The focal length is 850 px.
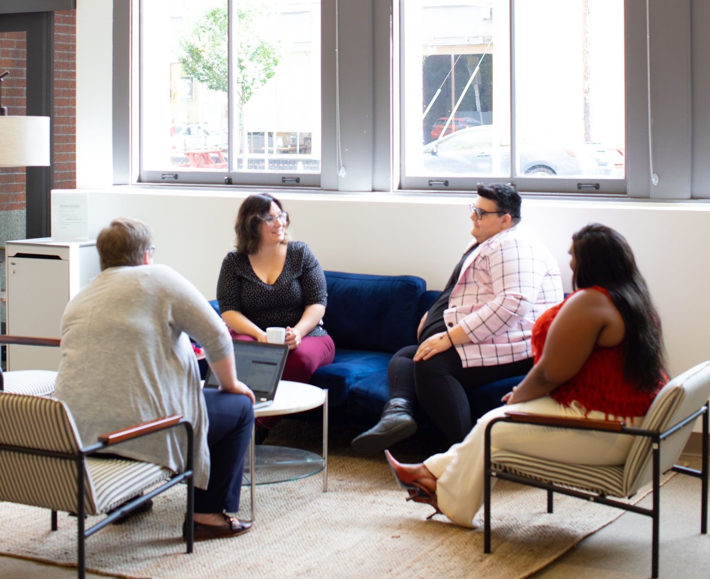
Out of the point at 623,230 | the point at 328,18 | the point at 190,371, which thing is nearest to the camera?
the point at 190,371

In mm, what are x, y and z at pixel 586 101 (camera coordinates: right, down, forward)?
(1295, -1050, 4781)

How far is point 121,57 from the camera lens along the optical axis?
5.86 m

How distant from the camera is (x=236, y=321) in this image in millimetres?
4344

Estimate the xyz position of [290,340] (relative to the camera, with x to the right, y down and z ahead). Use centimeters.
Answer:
(-32, 25, 418)

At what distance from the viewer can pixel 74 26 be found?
6.82 meters

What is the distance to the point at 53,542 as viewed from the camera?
10.5ft

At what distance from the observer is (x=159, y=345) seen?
2863 mm

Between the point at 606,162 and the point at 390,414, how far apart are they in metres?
2.06

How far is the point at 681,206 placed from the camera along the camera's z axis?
4.44 meters

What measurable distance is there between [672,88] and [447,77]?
1.32m

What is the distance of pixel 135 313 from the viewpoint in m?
2.82

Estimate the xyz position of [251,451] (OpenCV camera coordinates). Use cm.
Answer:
(-41, 65, 341)

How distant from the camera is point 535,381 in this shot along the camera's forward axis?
3.12 m

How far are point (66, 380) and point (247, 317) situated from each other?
5.55 feet

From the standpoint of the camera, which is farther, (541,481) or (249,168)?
(249,168)

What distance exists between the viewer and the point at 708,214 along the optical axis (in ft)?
13.7

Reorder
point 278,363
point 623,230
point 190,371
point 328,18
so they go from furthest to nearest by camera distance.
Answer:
1. point 328,18
2. point 623,230
3. point 278,363
4. point 190,371

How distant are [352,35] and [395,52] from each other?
11.2 inches

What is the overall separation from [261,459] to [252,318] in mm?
751

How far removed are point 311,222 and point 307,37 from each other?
1.24 metres

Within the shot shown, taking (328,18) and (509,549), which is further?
(328,18)

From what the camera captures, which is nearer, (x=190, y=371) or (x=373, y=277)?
(x=190, y=371)
